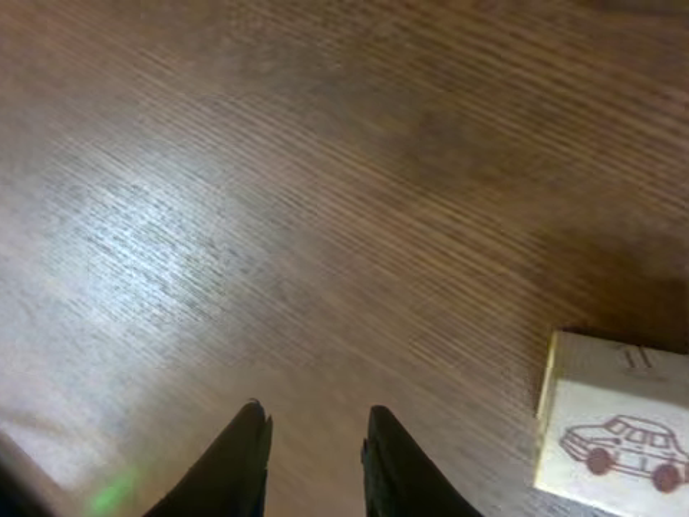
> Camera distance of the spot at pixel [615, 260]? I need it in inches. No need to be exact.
5 in
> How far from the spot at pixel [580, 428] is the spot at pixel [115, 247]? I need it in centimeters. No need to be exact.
17 cm
